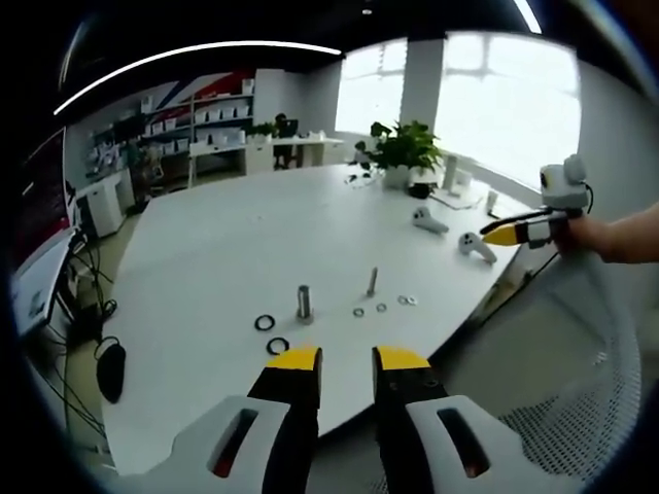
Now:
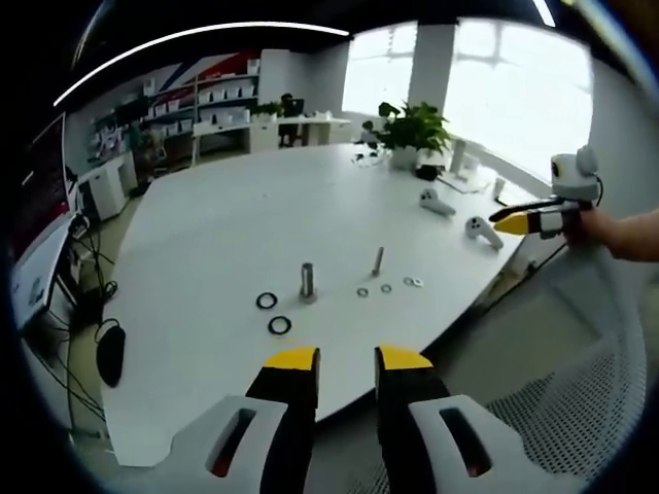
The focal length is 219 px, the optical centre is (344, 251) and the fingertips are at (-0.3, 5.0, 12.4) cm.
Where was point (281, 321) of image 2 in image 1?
[279, 342]
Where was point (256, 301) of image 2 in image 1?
[255, 323]
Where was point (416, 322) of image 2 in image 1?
[412, 339]
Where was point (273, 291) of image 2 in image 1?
[271, 314]
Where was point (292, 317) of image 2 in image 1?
[290, 338]
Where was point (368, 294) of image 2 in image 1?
[364, 314]
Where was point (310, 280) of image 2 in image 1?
[306, 302]
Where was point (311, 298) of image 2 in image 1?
[308, 320]
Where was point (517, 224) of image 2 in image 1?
[505, 236]
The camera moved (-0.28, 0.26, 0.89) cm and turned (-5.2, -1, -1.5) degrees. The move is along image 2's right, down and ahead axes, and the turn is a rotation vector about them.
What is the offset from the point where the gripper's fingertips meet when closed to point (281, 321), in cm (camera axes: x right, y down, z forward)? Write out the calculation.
Match in image 1: (279, 342)
Lens distortion: small
Without the rotation = (279, 342) rotated by (5.2, 1, 1.5) degrees = (283, 318)
Shift in y = 318 - 321 = -3 px, too small to triangulate
Depth: about 30.5 cm
Right of the camera: about -9.3 cm
Down from the camera: about 10.4 cm
Offset = (right, down, depth) - fingertips = (-9.3, 10.4, 30.5) - (-0.3, 5.0, 12.4) = (-9.0, 5.4, 18.1) cm
Is that point where the fingertips would close? no
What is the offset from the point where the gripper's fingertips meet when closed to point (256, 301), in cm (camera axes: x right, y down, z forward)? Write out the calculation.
Match in image 1: (255, 323)
Lens distortion: small
Without the rotation = (255, 323) rotated by (5.2, 1, 1.5) degrees = (260, 299)
Shift in x = 260 - 256 = 4 px, too small to triangulate
Depth: about 32.8 cm
Right of the camera: about -14.1 cm
Down from the camera: about 8.0 cm
Offset = (right, down, depth) - fingertips = (-14.1, 8.0, 32.8) - (-0.3, 5.0, 12.4) = (-13.8, 3.0, 20.4) cm
Is that point where the fingertips would close? no
